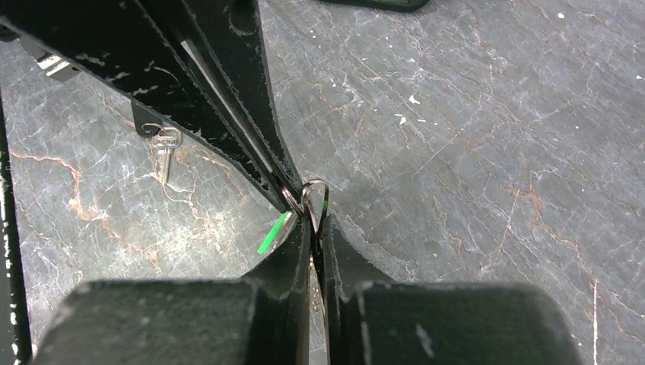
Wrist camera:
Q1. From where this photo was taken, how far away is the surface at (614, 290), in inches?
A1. About 10.1 inches

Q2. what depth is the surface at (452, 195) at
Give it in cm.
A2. About 27.9 centimeters

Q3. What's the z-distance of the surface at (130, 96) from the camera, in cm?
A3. About 7.6 centimeters

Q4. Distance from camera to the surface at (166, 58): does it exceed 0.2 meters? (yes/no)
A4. No

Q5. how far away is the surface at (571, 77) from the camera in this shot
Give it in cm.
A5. About 32.3 centimeters

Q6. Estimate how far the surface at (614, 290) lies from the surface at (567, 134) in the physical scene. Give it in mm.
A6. About 137 millimeters

